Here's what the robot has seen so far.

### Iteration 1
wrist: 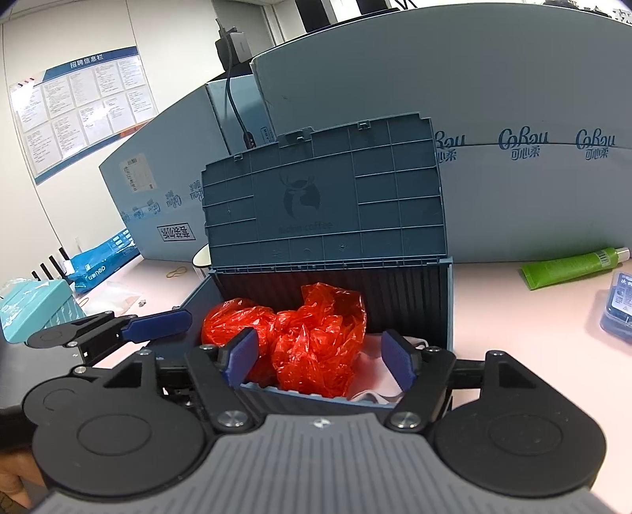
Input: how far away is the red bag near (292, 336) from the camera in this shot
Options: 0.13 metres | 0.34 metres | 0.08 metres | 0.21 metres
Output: 0.21 metres
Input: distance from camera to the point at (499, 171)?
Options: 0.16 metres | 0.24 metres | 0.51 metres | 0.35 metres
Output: 0.24 metres

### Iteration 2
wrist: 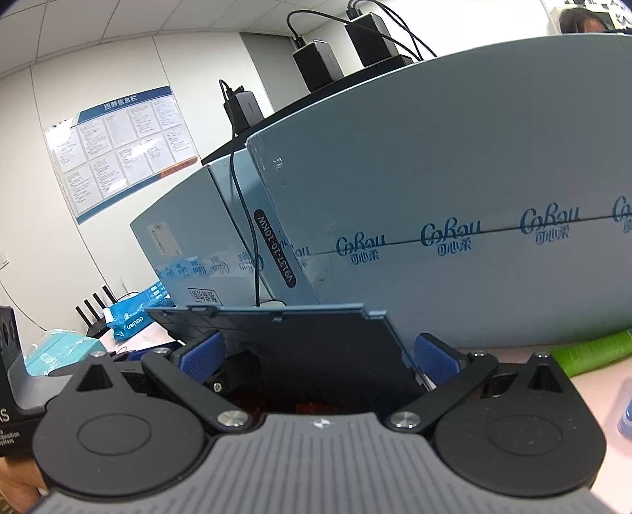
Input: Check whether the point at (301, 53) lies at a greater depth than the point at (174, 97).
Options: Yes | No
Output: No
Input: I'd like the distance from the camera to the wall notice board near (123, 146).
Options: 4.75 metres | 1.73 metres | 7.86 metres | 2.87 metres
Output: 1.73 metres
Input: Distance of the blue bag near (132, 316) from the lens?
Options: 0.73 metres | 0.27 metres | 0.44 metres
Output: 0.73 metres
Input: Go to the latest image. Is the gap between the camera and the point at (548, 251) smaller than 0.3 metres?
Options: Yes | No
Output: Yes
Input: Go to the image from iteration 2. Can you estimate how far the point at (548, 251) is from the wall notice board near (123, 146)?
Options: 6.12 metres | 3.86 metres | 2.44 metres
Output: 2.44 metres
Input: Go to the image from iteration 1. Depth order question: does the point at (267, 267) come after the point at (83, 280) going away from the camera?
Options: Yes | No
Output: No
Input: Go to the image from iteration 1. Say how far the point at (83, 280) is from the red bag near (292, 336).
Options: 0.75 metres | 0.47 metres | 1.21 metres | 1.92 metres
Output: 0.75 metres
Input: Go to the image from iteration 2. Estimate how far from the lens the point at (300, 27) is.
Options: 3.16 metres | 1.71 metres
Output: 3.16 metres
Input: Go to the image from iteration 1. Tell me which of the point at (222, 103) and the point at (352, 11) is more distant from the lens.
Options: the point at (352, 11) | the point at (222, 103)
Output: the point at (352, 11)
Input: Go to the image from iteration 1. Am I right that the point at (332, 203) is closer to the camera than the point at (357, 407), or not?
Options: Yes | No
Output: No
